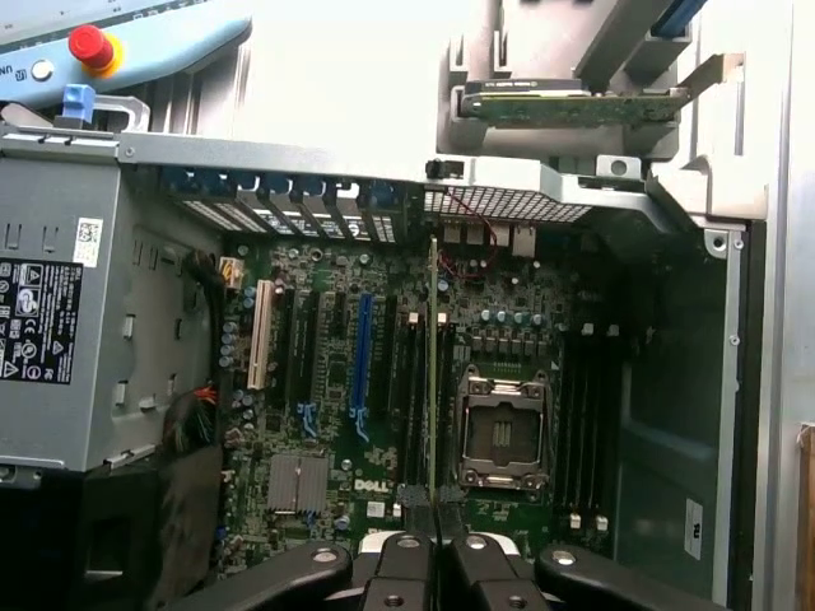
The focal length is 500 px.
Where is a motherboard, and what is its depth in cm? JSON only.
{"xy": [333, 355], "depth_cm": 40.4}
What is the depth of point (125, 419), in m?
0.290
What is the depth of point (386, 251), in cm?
40.9
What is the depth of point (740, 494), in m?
0.249
